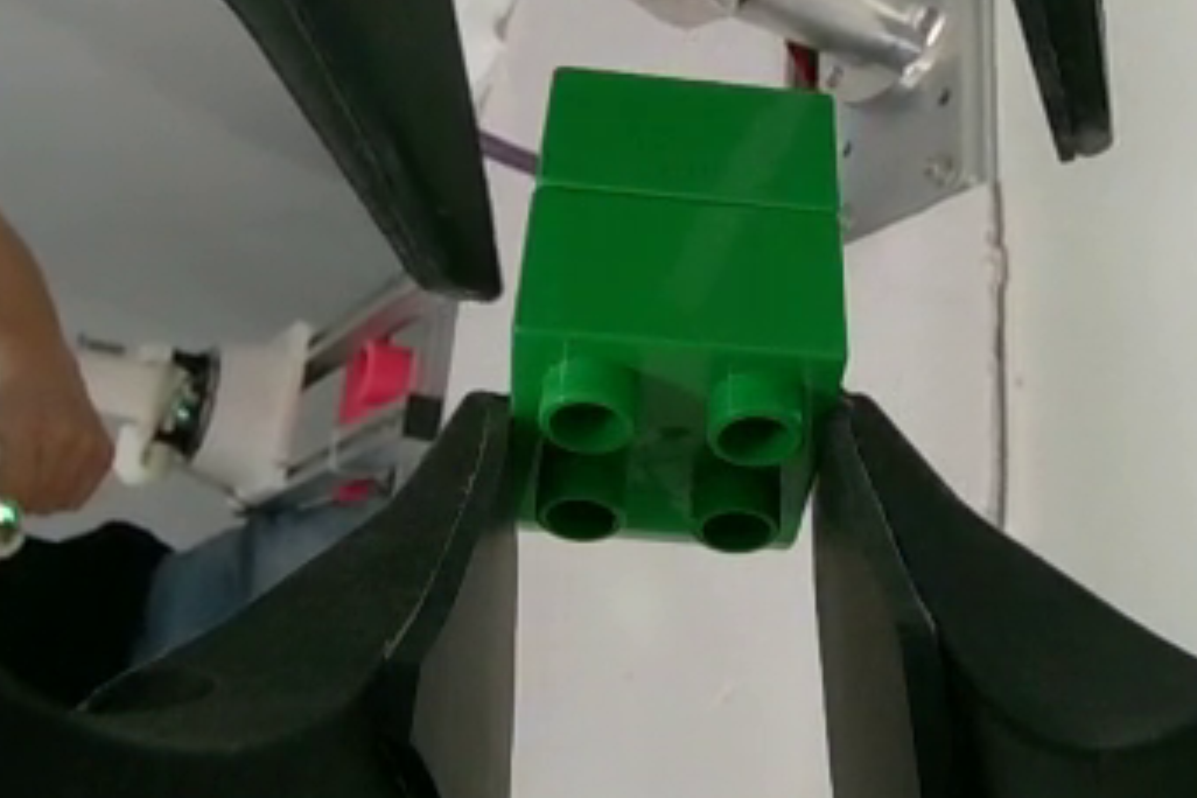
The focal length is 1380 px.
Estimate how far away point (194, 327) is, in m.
2.05
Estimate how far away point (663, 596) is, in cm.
61.0
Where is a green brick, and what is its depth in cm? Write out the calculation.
Pixel: (624, 134)
Opposite edges: (548, 126), (834, 153)
Span in pixels = sqrt((834 - 548)**2 + (153 - 126)**2) = 287 px
Real span ~ 3.1 cm
Distance = focal length * real span / span in pixels = 1380 * 3.1 / 287 = 14.9 cm
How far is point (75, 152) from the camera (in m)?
1.63
